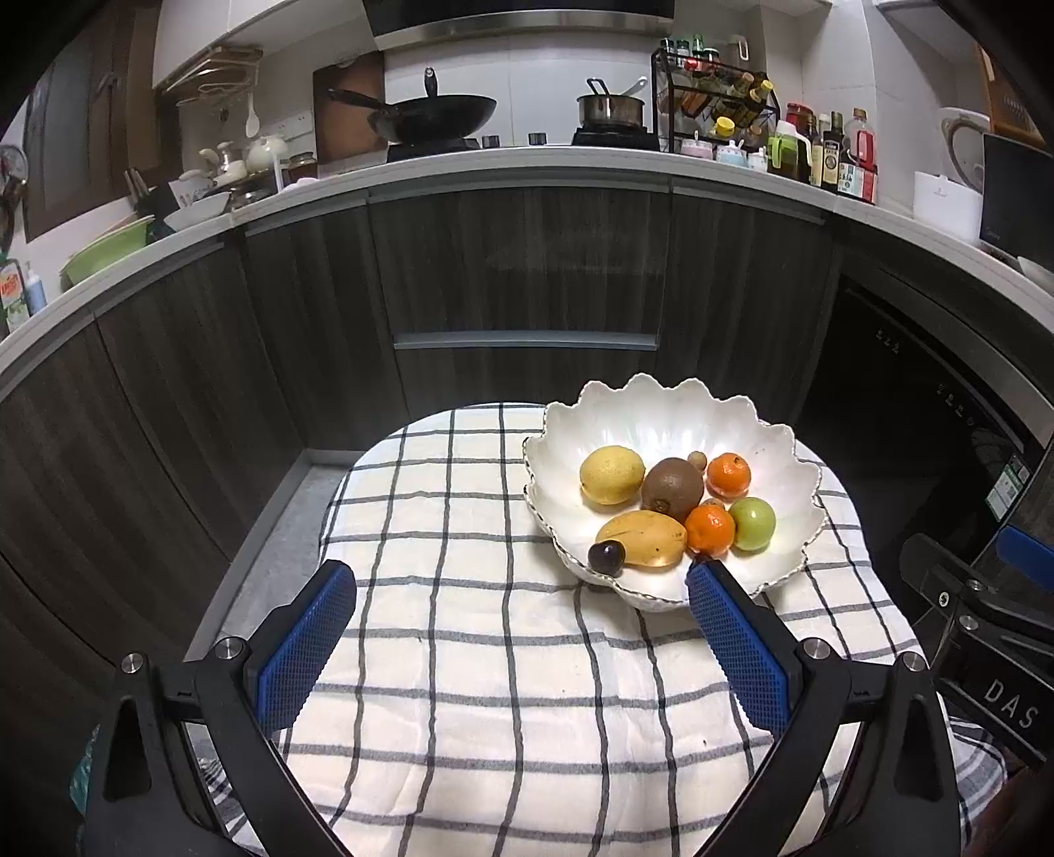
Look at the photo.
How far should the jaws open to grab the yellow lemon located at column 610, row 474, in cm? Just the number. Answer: 6.0
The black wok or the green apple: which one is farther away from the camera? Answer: black wok
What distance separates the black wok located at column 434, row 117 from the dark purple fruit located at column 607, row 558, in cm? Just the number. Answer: 96.8
